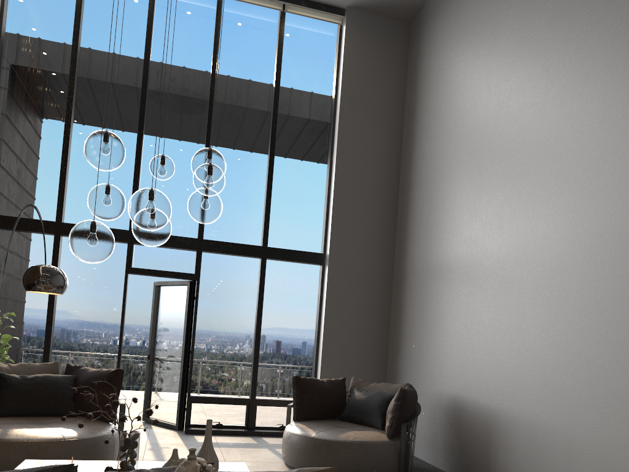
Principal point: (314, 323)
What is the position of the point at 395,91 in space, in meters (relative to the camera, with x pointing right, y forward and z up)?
(1.15, 7.62, 3.29)

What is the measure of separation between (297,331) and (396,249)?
70.8 inches

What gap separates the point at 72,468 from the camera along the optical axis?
173 cm

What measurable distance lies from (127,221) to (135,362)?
5044mm

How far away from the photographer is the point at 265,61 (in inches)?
292

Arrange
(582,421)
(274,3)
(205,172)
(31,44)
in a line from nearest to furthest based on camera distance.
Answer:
(205,172) < (582,421) < (31,44) < (274,3)

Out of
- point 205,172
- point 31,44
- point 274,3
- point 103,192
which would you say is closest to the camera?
point 205,172

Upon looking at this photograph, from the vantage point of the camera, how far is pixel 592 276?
3.94 m

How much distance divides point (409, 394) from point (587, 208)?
90.6 inches

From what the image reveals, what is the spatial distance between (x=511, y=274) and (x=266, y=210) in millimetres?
3583

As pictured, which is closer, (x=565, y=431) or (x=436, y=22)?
(x=565, y=431)

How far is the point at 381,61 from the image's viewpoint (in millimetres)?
7572

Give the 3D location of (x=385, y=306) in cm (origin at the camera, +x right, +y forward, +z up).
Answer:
(99, 751, 24)

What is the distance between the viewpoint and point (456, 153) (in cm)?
606

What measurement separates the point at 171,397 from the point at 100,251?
4576mm

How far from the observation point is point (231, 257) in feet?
23.8

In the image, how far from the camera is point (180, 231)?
7079 mm

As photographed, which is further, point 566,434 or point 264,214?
point 264,214

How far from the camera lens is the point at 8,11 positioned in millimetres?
6598

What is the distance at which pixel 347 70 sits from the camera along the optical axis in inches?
293

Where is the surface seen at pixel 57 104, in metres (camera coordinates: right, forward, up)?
(-3.21, 6.72, 2.74)

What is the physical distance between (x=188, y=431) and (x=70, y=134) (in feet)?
13.0

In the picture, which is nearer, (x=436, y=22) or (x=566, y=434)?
(x=566, y=434)
